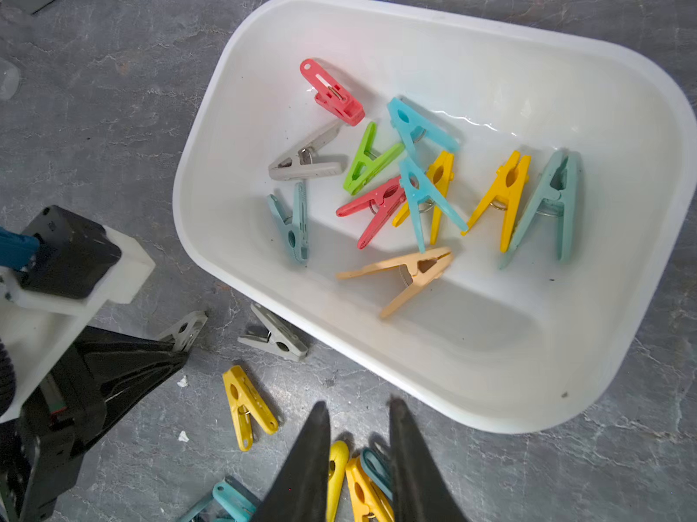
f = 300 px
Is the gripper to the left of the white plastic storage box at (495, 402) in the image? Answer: Yep
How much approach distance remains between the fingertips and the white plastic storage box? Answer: 32 mm
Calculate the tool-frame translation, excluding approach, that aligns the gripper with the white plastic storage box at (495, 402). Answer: Right 65 mm / down 31 mm
